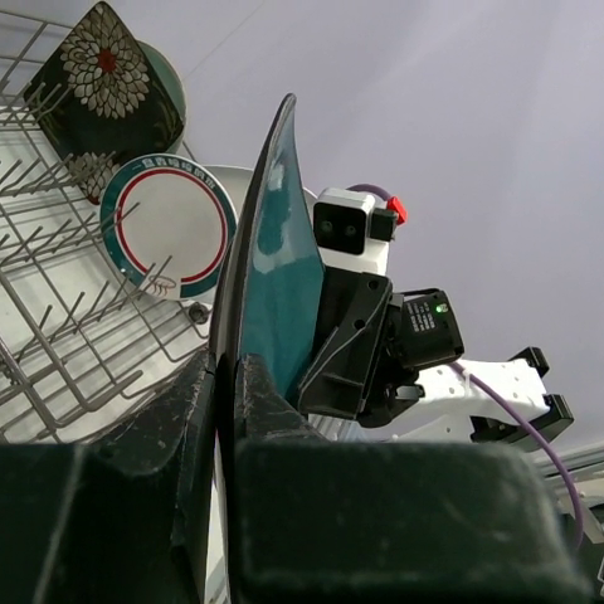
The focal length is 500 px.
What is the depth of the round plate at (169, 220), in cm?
71.0
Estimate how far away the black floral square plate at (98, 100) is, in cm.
64.5
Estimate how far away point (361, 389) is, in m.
0.34
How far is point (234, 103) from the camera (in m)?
0.99
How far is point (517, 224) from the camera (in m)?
0.87
